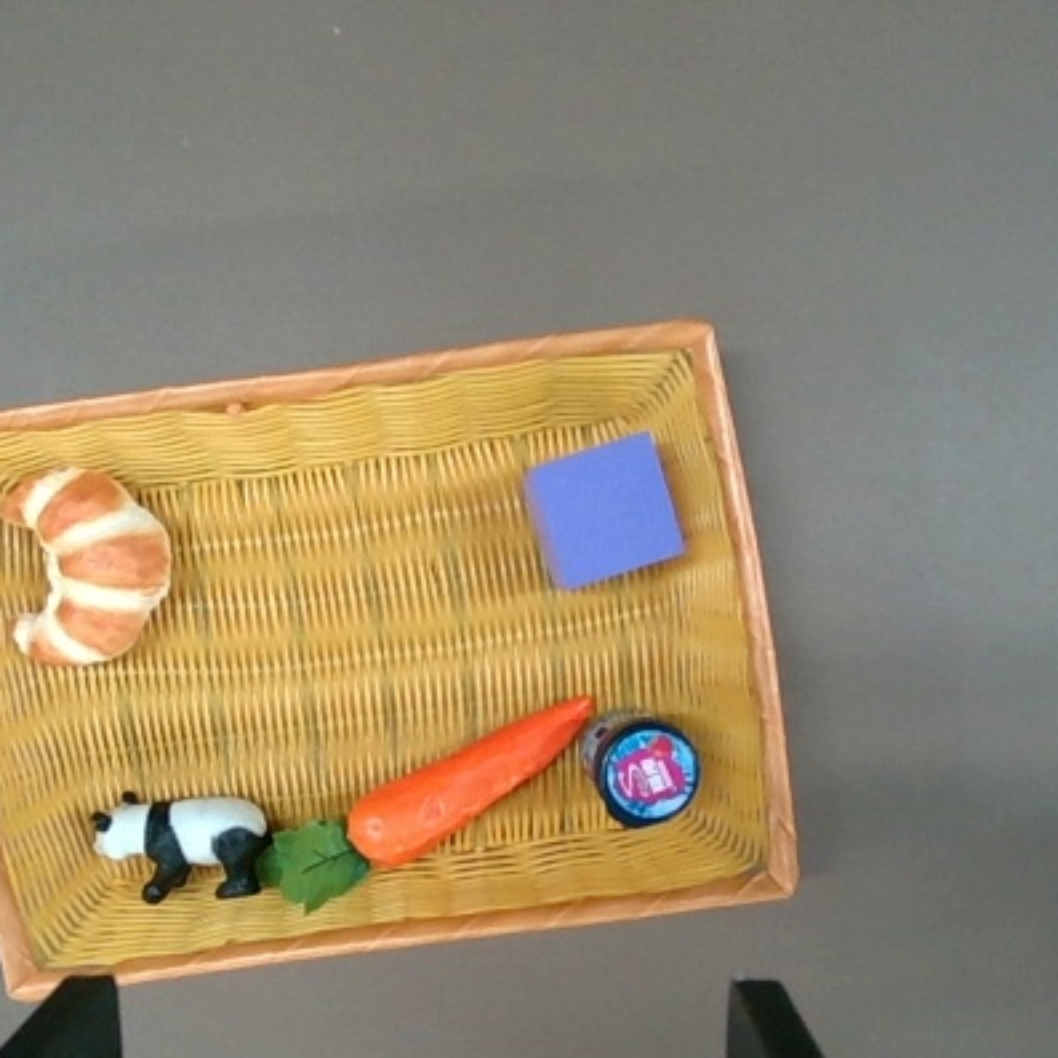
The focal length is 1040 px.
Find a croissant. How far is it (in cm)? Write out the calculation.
Position in the image: (110, 547)
Edges: (79, 469), (99, 660)
Span in the image = √((99 - 79)² + (660 - 469)²) = 192 px
Actual span ≈ 9.5 cm
Distance from the camera = focal length · actual span / span in the image = 1040 · 9.5 / 192 = 51.5 cm
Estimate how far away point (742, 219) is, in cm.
55.0
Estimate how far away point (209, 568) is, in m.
0.55
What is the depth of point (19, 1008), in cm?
56.6
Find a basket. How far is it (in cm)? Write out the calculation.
Position in the image: (363, 614)
Edges: (309, 372), (388, 945)
Span in the image = √((388 - 309)² + (945 - 372)²) = 578 px
Actual span ≈ 27.8 cm
Distance from the camera = focal length · actual span / span in the image = 1040 · 27.8 / 578 = 50.0 cm
